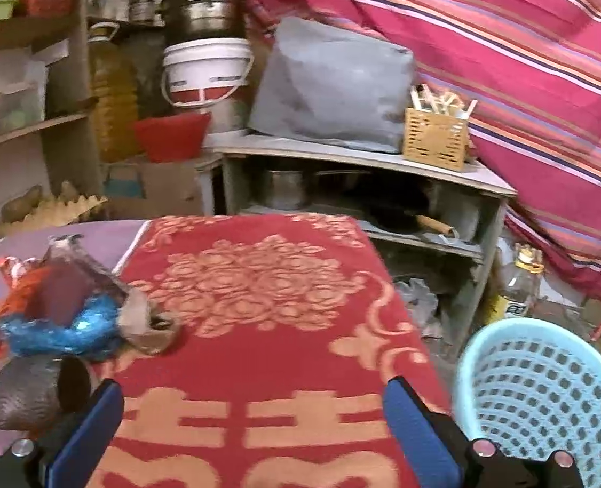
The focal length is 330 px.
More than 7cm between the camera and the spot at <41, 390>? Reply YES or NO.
YES.
